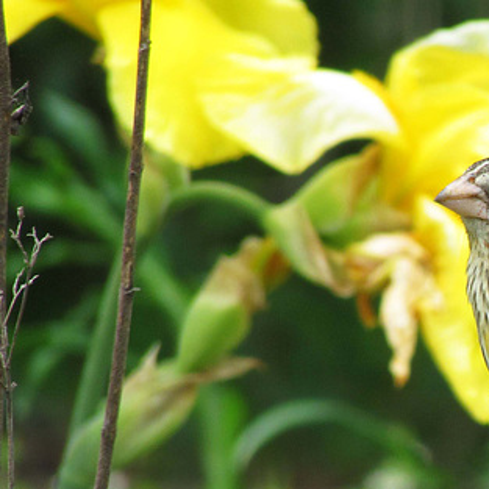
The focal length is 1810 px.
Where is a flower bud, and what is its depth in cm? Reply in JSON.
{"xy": [228, 303], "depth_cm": 54.2}
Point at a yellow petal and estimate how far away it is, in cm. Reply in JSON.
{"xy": [456, 319], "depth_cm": 56.9}
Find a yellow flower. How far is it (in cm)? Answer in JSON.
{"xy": [416, 164], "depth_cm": 58.9}
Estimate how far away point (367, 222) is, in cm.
57.8
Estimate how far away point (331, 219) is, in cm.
57.2
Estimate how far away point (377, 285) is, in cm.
56.9
